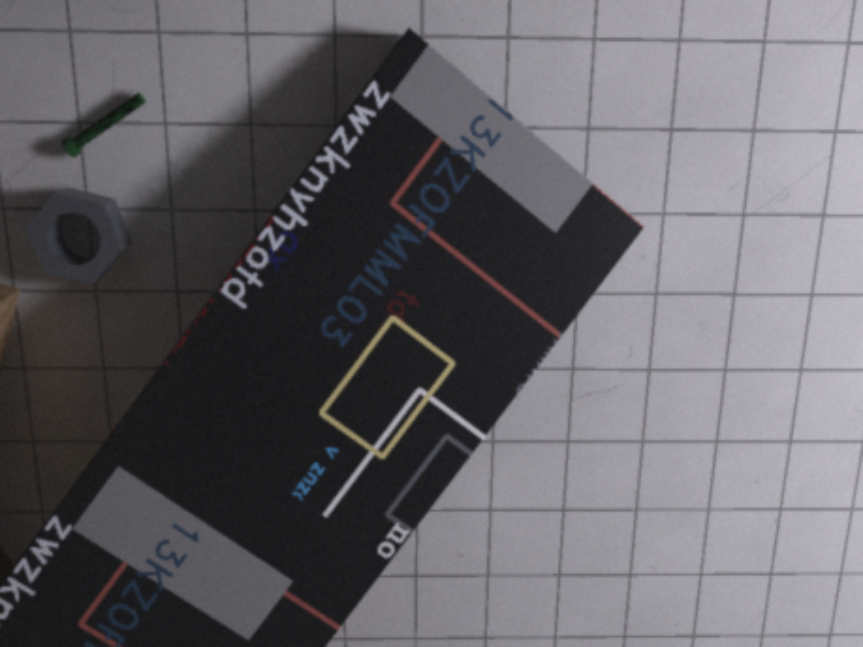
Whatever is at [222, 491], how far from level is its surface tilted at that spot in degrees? 11
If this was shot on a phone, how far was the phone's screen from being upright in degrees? 75
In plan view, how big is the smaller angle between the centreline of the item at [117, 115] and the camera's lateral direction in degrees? 32
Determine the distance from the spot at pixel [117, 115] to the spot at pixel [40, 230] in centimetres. 4.3
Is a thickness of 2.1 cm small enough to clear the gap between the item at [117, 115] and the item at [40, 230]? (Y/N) N
